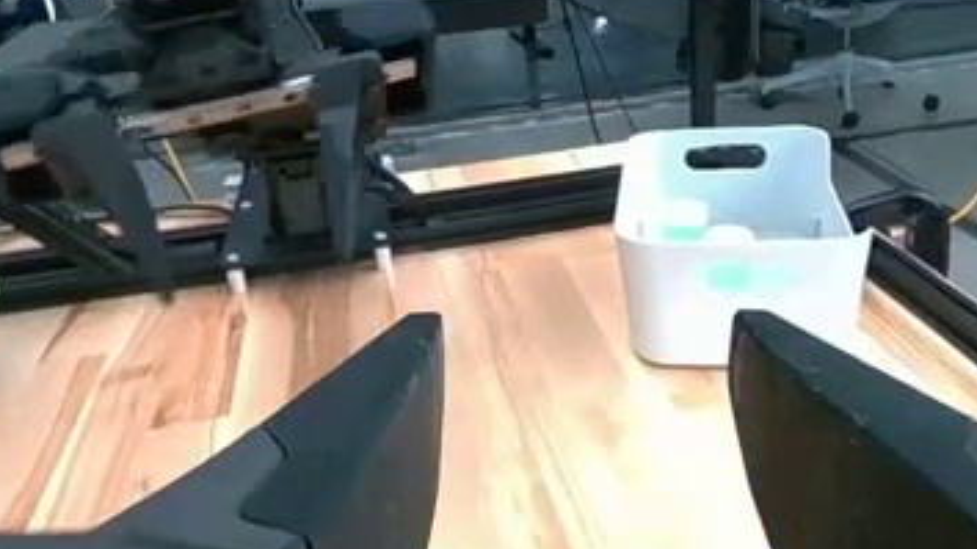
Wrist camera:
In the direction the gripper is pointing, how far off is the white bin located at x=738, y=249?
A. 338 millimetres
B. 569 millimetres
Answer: A
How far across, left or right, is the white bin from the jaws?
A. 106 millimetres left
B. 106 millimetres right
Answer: B
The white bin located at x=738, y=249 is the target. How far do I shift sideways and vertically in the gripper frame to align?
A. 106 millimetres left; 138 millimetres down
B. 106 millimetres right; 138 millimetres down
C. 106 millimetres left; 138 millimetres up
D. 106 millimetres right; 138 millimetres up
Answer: B
